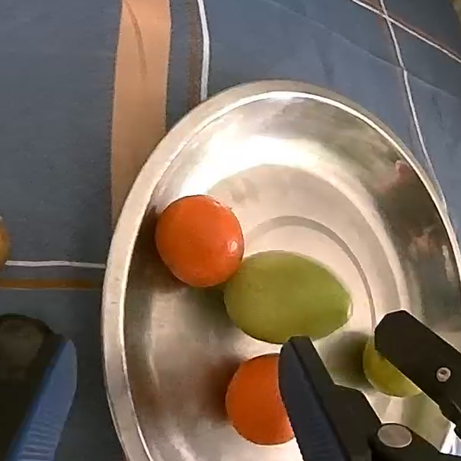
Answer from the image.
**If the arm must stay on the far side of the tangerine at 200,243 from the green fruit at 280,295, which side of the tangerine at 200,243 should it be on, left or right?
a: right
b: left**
b

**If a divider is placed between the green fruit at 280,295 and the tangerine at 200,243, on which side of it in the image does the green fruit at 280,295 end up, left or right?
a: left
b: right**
b

